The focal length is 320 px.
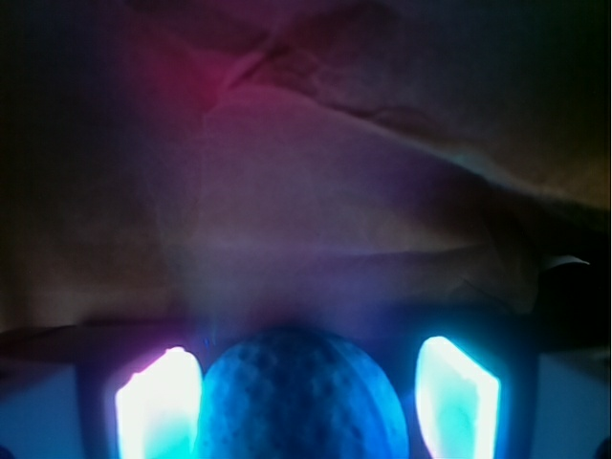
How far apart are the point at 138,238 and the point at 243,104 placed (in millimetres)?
51

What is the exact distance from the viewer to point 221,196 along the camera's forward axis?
0.092 metres

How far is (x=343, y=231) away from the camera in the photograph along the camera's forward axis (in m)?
0.094

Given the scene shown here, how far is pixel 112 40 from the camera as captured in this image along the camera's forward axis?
0.270 ft

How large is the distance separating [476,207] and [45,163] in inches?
5.19

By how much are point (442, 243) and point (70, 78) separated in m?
0.121

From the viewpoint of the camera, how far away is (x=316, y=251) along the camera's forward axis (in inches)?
3.70

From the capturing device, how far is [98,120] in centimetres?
9.0

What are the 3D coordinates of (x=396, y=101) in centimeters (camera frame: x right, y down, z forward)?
(2.9, -3.6, 8.4)

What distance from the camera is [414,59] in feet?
0.263

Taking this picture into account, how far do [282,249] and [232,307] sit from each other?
0.078ft

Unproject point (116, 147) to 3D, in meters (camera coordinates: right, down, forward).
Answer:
(-0.052, -0.026, 0.092)

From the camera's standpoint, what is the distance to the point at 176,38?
81 mm

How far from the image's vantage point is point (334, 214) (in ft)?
0.304
